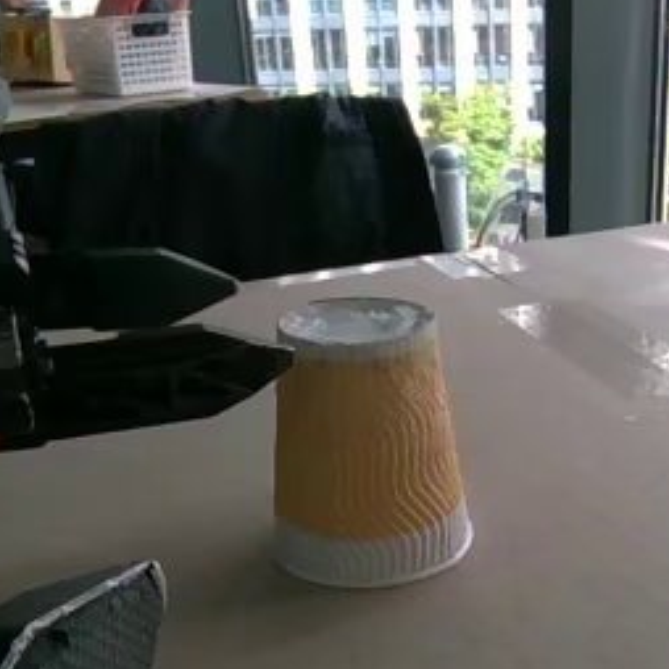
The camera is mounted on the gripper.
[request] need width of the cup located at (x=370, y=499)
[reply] 6.0 centimetres
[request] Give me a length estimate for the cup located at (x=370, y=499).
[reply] 9.9 centimetres
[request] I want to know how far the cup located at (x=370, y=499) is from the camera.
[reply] 35.5 centimetres
